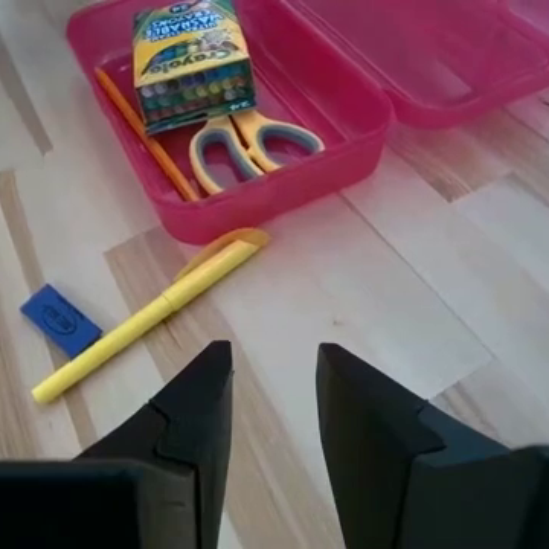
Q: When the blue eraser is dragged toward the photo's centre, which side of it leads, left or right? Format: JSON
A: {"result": "right"}
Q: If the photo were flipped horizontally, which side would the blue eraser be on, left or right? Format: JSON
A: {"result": "right"}
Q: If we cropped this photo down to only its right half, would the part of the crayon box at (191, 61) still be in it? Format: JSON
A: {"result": "no"}
